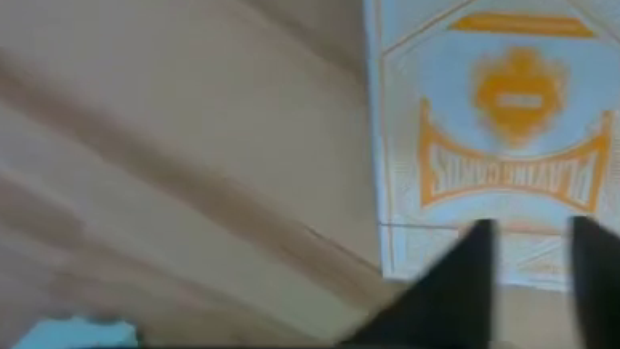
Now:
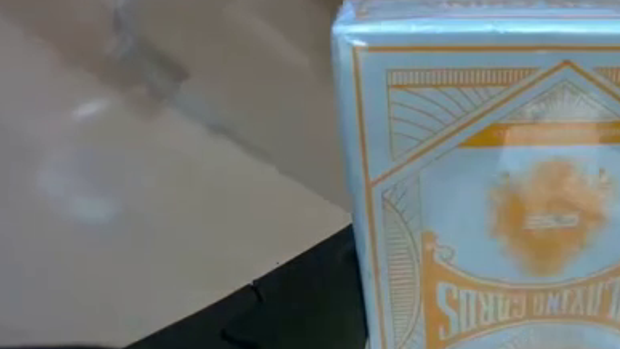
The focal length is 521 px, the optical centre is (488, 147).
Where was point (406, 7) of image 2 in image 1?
moved
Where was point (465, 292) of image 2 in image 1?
moved
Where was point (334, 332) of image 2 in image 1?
on the gripper
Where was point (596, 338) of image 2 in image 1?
moved
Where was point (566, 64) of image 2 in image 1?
moved
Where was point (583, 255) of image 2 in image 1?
moved
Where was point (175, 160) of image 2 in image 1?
out of view
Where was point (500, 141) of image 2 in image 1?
moved
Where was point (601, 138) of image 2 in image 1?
moved
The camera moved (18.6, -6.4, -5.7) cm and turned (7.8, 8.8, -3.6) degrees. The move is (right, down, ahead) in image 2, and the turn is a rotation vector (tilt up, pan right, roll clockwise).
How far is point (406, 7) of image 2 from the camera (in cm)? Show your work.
In image 1: it moved, so can't triangulate
Estimated depth ~ 7.8 cm
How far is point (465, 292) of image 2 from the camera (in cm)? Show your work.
In image 1: it moved, so can't triangulate
Estimated depth ~ 9.4 cm
